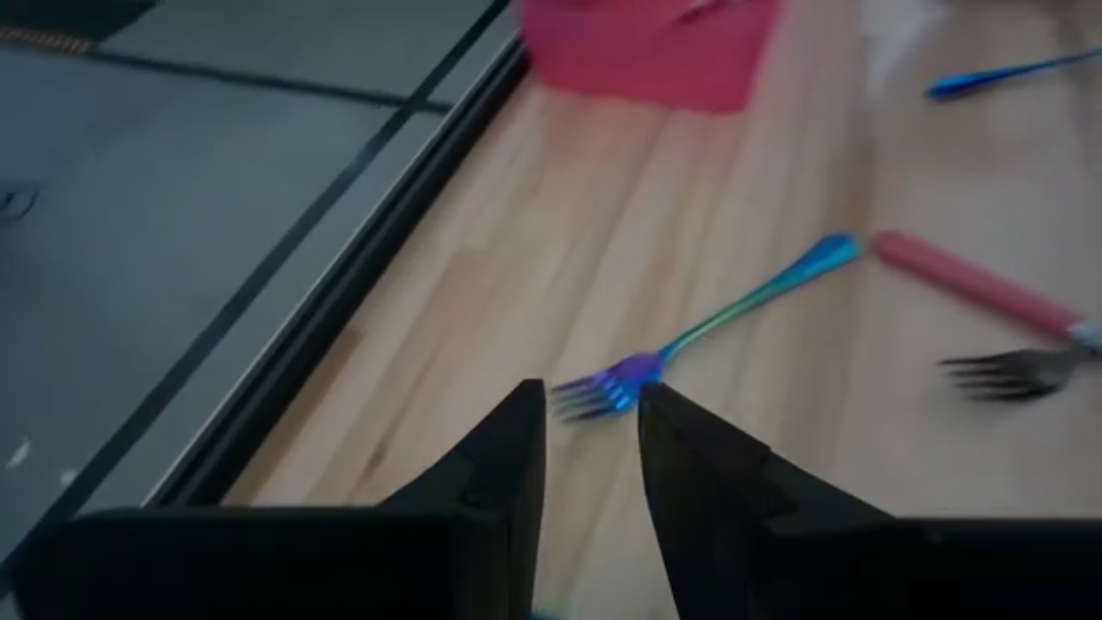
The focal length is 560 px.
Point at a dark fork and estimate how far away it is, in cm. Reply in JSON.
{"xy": [1023, 376], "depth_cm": 26.1}
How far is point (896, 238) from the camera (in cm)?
31.5
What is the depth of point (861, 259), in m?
0.317
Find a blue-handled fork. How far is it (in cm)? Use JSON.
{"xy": [951, 86], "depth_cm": 38.4}
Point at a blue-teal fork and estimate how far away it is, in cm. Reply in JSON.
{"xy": [598, 395], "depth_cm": 28.3}
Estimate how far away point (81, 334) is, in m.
1.513
